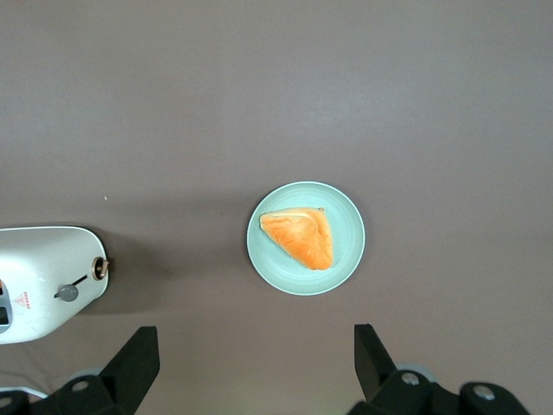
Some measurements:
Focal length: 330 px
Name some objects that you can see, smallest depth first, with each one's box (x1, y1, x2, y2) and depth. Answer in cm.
1. white toaster: [0, 227, 108, 344]; 44.5 cm
2. bread slice: [260, 208, 333, 270]; 53.7 cm
3. light green plate: [247, 182, 365, 296]; 58.6 cm

